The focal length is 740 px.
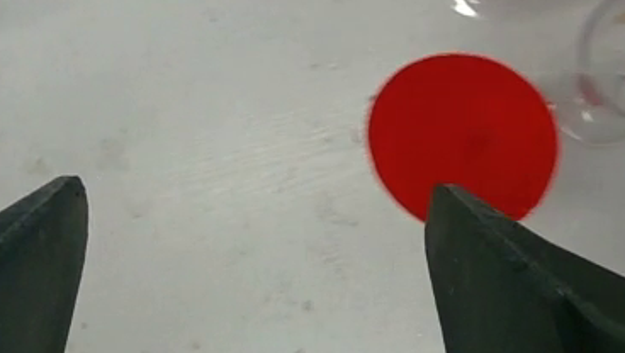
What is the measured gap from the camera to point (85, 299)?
1.878 ft

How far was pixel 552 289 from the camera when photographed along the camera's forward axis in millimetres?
92

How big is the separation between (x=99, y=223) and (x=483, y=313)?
0.493 meters

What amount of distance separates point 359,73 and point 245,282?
0.558ft

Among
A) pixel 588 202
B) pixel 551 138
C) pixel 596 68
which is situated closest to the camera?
pixel 596 68

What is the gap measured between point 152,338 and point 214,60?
0.698ft

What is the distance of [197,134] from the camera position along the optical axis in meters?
0.545

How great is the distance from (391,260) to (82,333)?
248 millimetres

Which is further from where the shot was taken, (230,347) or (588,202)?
(230,347)

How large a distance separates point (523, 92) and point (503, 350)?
0.239 metres

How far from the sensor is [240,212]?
538mm

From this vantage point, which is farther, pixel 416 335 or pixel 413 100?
pixel 416 335

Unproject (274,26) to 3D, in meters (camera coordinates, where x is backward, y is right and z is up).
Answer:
(-0.527, -0.028, 0.109)

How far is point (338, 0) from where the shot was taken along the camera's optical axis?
1.691ft

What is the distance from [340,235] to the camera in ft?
1.707

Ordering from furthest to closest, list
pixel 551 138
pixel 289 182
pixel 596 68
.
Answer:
pixel 289 182 > pixel 551 138 > pixel 596 68

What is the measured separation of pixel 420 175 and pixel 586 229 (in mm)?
187

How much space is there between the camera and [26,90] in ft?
1.909

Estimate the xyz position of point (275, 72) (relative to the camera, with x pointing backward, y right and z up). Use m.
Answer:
(-0.529, -0.027, 0.076)

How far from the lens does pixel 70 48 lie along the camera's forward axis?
1.872 feet

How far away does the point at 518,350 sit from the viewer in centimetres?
9.9

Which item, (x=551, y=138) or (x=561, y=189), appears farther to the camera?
(x=561, y=189)

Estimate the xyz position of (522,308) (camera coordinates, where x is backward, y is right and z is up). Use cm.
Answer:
(-9.7, 2.6, -1.6)
